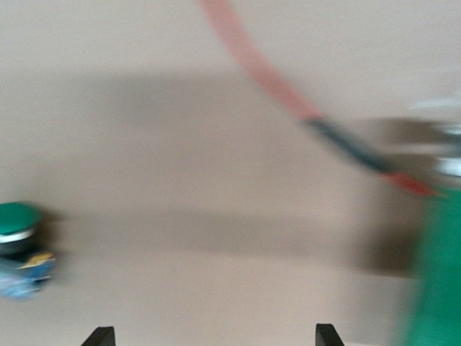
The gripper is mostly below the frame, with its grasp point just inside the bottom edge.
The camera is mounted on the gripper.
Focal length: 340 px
Input: Should the arm shift up or down, in the image from its camera, to be aimed at the green-capped button at column 13, row 217?
Output: up
Input: What side-to-side motion aligns the claw with the green-capped button at column 13, row 217?
Output: 16.7 centimetres left
Input: Is the green-capped button at column 13, row 217 beyond where the jaws end up after a 20 centimetres advance along their pointing direction?
Output: nope
